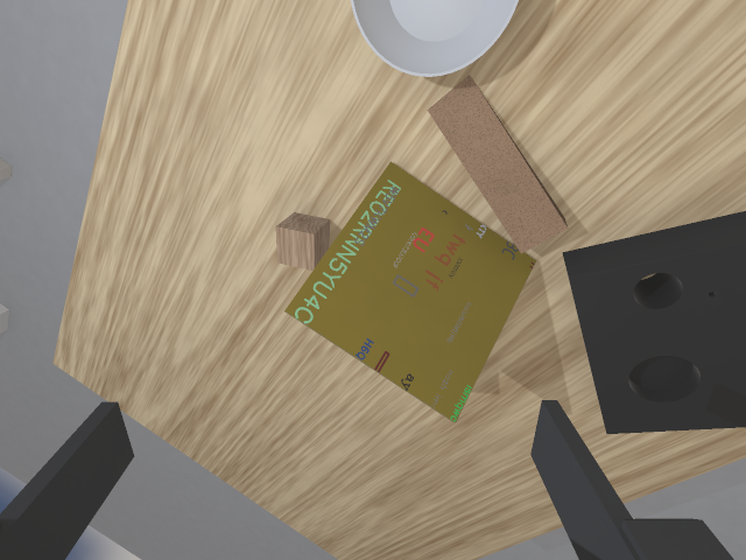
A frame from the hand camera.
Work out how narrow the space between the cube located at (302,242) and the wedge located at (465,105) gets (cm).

14

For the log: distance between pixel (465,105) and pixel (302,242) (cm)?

19

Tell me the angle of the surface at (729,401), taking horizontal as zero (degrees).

0

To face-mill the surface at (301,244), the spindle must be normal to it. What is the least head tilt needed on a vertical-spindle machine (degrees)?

0

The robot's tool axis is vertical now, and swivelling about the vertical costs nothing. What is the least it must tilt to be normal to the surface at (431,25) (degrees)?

0

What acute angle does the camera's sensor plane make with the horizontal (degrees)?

34

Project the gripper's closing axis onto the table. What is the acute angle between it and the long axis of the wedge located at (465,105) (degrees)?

49

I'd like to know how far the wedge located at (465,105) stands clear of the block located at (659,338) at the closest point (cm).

3

